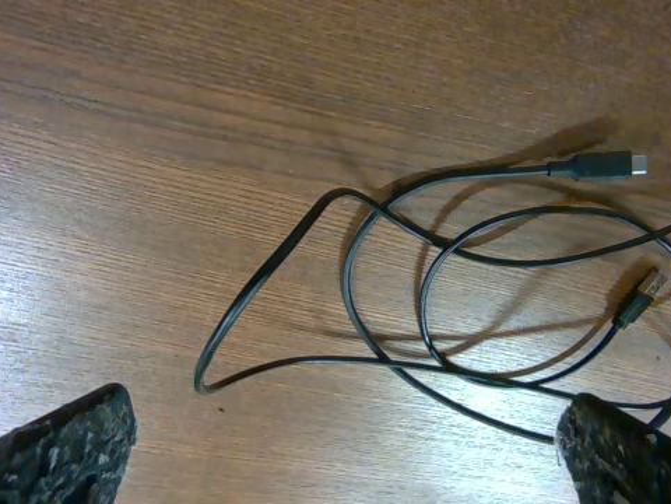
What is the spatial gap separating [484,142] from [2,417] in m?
0.285

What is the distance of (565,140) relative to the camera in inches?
7.88

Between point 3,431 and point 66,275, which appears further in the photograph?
point 3,431

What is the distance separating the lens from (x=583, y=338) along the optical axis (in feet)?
0.795

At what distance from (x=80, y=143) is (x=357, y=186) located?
0.389 feet

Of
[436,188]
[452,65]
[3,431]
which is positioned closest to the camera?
[452,65]

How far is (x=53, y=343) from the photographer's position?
23.2 cm

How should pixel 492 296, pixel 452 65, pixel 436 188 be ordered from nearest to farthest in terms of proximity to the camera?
pixel 452 65 < pixel 436 188 < pixel 492 296

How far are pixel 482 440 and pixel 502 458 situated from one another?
2.2cm

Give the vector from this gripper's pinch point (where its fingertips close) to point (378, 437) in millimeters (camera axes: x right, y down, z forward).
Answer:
(21, 75, 169)

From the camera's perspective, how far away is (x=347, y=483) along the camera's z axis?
27.8 centimetres

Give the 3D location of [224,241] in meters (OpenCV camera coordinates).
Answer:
(-0.051, -0.005, 0.214)

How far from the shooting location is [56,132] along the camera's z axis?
0.633 feet

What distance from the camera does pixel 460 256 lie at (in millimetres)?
221

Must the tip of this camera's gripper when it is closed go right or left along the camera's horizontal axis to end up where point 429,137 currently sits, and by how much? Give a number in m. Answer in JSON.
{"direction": "right", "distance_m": 0.038}

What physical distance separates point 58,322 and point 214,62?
0.485 ft

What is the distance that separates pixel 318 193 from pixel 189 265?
0.070m

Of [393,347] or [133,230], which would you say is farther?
[393,347]

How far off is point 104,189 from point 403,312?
151 mm

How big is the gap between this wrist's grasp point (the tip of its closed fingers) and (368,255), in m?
0.129

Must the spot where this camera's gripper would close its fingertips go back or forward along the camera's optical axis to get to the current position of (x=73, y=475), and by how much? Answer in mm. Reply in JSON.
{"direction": "back", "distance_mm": 17}

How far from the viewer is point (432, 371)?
0.812ft

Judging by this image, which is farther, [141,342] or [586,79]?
[141,342]

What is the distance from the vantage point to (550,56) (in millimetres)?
186

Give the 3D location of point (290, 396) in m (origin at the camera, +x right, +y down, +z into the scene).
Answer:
(-0.025, 0.079, 0.250)

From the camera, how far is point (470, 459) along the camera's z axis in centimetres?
27.5

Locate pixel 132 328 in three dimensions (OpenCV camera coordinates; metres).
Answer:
(-0.101, 0.038, 0.230)
